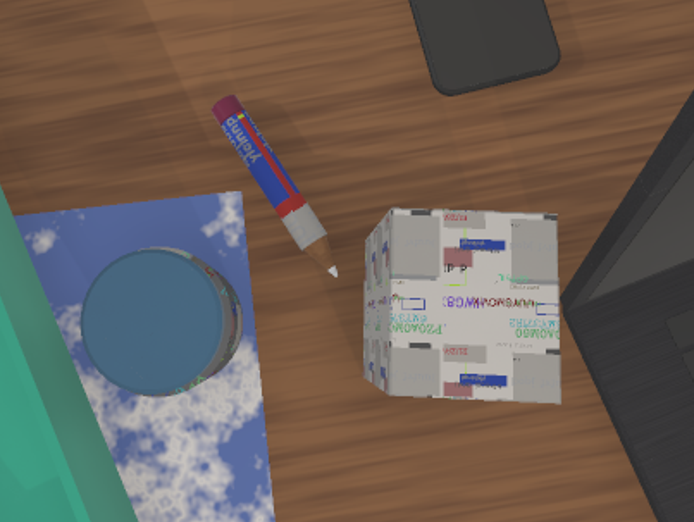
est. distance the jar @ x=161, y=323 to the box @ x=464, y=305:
12.6 cm
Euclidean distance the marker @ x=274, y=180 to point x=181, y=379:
14.1 cm
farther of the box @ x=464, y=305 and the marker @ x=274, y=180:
The marker
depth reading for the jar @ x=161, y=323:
34.1 cm
